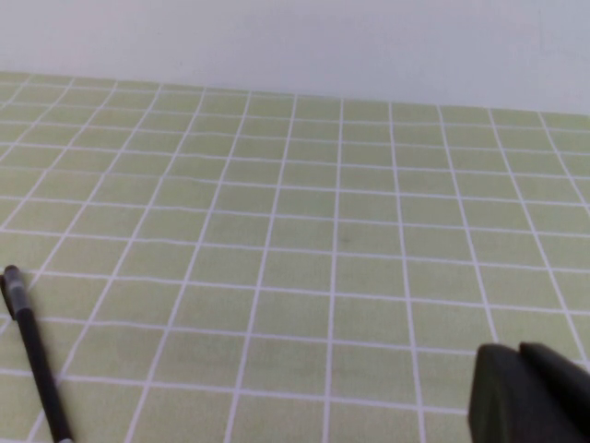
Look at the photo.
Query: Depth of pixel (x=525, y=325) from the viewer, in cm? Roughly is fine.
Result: about 35 cm
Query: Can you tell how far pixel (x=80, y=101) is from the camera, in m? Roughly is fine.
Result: about 0.53 m
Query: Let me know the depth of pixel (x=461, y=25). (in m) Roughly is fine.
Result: about 0.50 m
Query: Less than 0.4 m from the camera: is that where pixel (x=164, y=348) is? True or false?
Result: true
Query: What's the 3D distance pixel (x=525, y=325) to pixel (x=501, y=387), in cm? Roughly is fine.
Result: about 28 cm
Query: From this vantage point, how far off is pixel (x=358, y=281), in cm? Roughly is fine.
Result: about 37 cm
